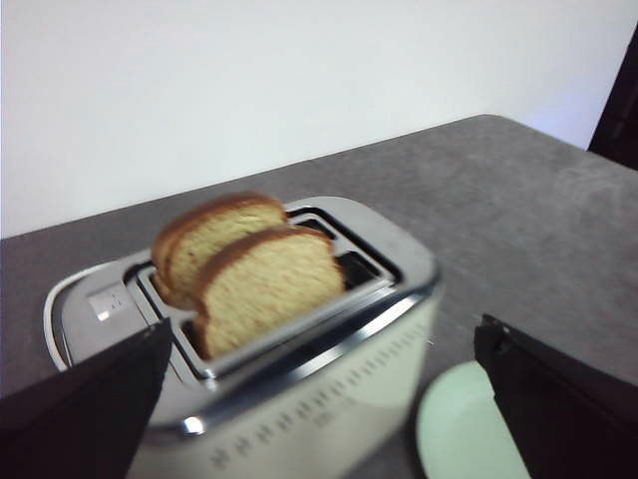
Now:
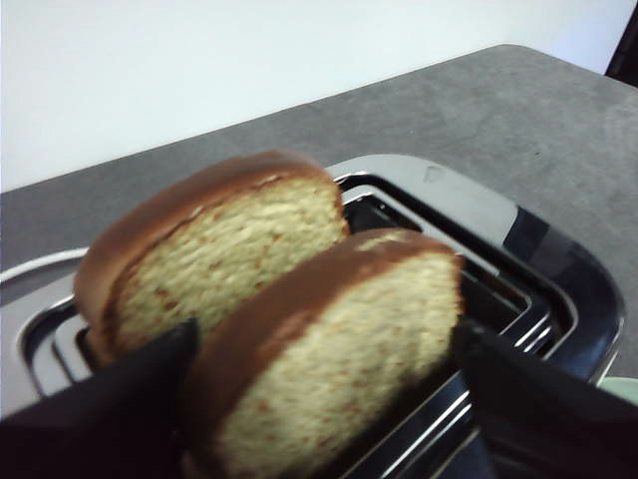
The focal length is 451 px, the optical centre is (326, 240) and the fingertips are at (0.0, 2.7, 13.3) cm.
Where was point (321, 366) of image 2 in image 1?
[253, 278]
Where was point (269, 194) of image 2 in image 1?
[245, 210]
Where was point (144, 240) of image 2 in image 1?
[184, 226]
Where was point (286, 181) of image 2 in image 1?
[254, 204]
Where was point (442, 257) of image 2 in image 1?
[319, 239]
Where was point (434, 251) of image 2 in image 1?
[313, 234]
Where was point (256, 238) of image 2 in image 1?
[238, 232]
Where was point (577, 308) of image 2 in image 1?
[409, 277]
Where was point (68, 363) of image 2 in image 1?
[145, 286]
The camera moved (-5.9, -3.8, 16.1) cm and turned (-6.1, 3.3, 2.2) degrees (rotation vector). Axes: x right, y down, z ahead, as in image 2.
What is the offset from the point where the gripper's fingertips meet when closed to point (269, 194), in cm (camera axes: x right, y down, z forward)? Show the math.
Same point in image 1: (245, 210)
Lens distortion: small
Without the rotation = (245, 210) rotated by (6.1, -3.3, -2.2) degrees = (215, 164)
Disparity in x = 215 − 269 = -54 px
Pixels from centre = 215 − 326 = -111 px
Depth = (focal length × move right − pixels from centre × move ahead) / disparity = (451 × (-5.9) − (-111) × 16.1) / (-54) = (-2660.9 − (-1787.1)) / (-54) = -873.8 / (-54) = 16.2 cm
Right of the camera = (x − centre x) × depth / focal length = (269 − 326) × 16.2 / 451 = -2.0 cm
Down from the camera = (y − centre y) × depth / focal length = (194 − 240) × 16.2 / 451 = -1.7 cm
From the fingertips = (right, down, depth) − fingertips = (-2.0, -1.7, 16.2) − (0.0, 2.7, 13.3) = (-2.0, -4.4, 2.9) cm
Between the fingers? no
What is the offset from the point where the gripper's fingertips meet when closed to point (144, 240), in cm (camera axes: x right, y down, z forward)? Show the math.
Same point in image 1: (184, 226)
Lens distortion: small
Without the rotation = (184, 226) rotated by (6.1, -3.3, -2.2) degrees = (152, 183)
Disparity in y = 183 − 240 = -57 px
Pixels from centre = 183 − 240 = -57 px
Depth = (focal length × move down − pixels from centre × move ahead) / disparity = (451 × (-3.8) − (-57) × 16.1) / (-57) = (-1713.8 − (-917.7)) / (-57) = -796.1 / (-57) = 14.0 cm
Right of the camera = (x − centre x) × depth / focal length = (144 − 326) × 14.0 / 451 = -5.6 cm
Down from the camera = (y − centre y) × depth / focal length = (240 − 240) × 14.0 / 451 = 0.0 cm
From the fingertips = (right, down, depth) − fingertips = (-5.6, 0.0, 14.0) − (0.0, 2.7, 13.3) = (-5.6, -2.7, 0.7) cm
Between the fingers? no
